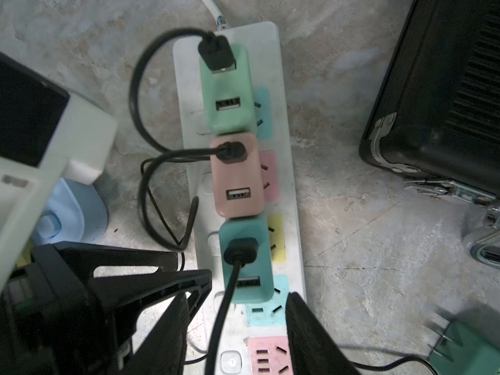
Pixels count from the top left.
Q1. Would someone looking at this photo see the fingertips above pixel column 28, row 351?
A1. yes

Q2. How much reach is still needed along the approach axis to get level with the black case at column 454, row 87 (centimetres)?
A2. 5.5 cm

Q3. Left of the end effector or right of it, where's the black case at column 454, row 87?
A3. right

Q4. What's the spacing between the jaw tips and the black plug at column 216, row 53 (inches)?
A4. 4.1 in

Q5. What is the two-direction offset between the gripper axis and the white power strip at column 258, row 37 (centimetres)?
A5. right 1.6 cm and up 10.9 cm

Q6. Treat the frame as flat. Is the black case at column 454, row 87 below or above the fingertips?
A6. above

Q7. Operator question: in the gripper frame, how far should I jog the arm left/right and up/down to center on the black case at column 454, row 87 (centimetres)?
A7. right 11.2 cm and up 8.1 cm

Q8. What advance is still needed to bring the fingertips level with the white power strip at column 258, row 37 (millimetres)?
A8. 114 mm

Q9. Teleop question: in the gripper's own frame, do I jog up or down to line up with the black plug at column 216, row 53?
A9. up

